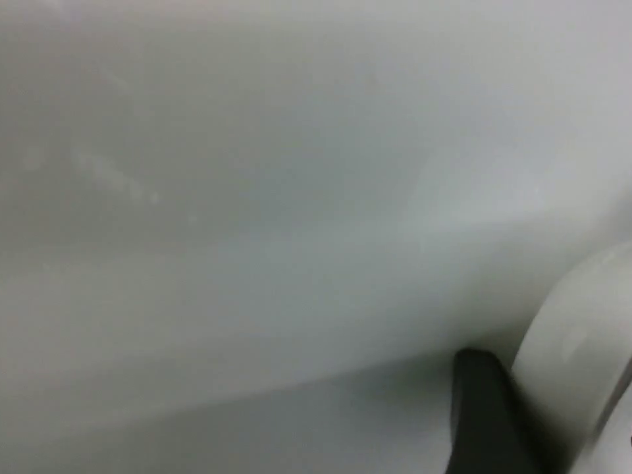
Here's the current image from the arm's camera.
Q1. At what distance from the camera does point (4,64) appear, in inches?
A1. 2.8 in, roughly.

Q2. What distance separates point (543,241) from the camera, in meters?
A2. Roughly 0.110 m from the viewpoint.

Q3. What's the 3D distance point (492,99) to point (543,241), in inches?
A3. Close to 1.2 in.

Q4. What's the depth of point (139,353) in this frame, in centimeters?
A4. Depth: 9.1 cm.

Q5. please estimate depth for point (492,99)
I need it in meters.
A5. It's about 0.095 m away.

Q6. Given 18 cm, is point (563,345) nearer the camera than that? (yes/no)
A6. Yes.

